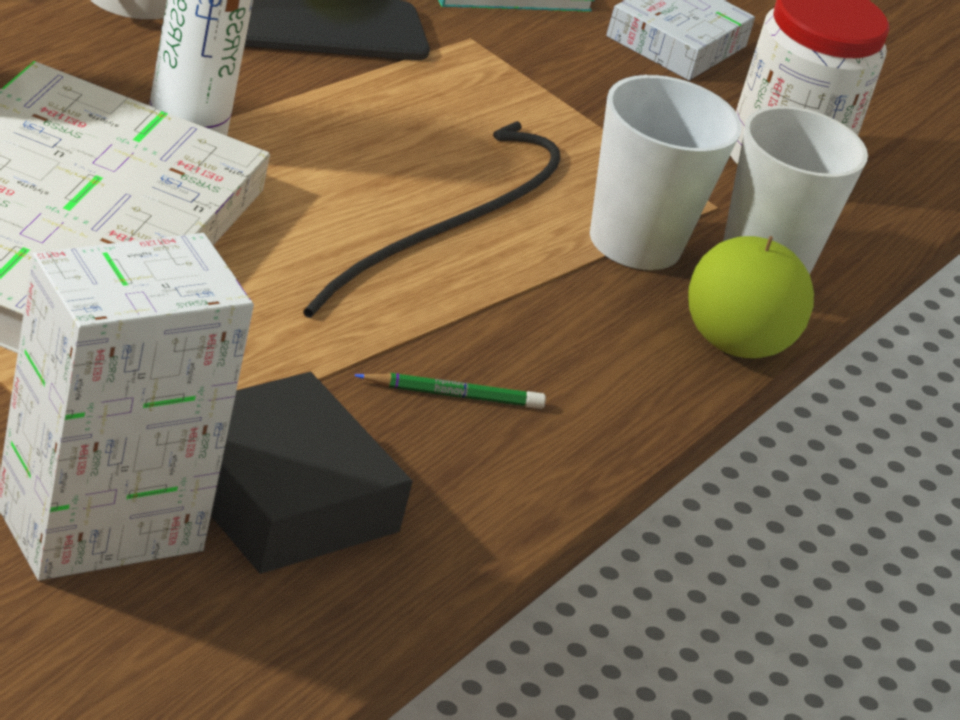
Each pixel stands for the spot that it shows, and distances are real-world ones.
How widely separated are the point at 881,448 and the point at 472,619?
137.4 cm

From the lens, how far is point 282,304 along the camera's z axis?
5.465 feet

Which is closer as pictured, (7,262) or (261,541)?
(261,541)

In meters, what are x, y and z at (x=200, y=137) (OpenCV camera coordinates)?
(-0.178, -0.142, 1.742)

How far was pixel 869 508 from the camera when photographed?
2698 millimetres

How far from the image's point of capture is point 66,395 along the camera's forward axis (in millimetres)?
1355

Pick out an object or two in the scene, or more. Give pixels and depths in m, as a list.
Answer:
- book (105, 176): 1.684 m

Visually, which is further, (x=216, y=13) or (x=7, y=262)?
(x=216, y=13)

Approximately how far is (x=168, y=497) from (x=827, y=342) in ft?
1.71

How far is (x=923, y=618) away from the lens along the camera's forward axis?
2578 mm

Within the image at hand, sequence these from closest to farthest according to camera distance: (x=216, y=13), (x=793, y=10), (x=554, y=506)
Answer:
(x=554, y=506)
(x=216, y=13)
(x=793, y=10)

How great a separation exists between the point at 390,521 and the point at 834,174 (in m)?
0.40

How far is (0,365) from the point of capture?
155.9 cm

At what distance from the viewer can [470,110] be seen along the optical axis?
189.8 centimetres

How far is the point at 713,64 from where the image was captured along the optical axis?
202.7cm

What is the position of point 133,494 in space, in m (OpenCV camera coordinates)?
(-0.180, 0.070, 1.418)

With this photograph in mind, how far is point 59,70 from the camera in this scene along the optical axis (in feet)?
6.00

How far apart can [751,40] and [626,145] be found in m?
0.38
